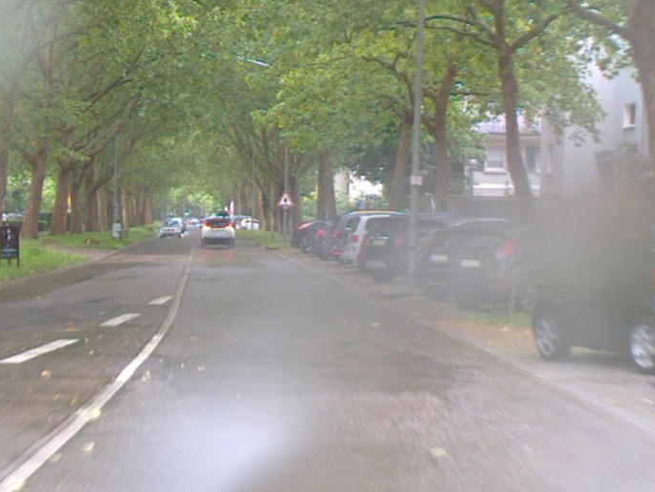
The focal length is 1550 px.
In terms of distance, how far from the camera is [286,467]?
9.97 m

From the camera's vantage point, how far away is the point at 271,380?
1520 cm

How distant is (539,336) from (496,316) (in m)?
5.88

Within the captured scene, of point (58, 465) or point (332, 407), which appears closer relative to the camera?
point (58, 465)

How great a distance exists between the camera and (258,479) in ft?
30.7

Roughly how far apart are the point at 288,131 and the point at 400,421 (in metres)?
53.7

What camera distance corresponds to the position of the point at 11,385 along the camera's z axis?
49.7 feet

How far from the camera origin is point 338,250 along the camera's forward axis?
5060 centimetres

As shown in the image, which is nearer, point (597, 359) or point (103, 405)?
point (103, 405)

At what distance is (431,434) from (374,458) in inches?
50.4

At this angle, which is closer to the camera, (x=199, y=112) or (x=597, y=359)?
(x=597, y=359)

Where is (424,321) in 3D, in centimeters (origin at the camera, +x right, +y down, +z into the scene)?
(153, 114, 2446)

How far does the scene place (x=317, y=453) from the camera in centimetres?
1045

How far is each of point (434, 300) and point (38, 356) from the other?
13470 mm

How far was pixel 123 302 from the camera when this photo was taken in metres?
30.1

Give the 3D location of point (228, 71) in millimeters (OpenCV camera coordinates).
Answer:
(-5114, -8576, 79827)

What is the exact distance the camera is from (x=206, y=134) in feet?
257

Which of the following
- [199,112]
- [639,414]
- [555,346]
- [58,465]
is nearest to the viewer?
[58,465]

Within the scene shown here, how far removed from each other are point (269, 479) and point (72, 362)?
8660 millimetres

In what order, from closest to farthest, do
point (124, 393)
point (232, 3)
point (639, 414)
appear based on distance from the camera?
point (639, 414) < point (124, 393) < point (232, 3)

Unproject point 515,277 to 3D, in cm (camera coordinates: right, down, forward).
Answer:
(277, 45, 2272)

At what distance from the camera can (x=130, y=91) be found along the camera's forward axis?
75.8 metres

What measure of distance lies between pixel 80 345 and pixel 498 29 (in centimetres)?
2409
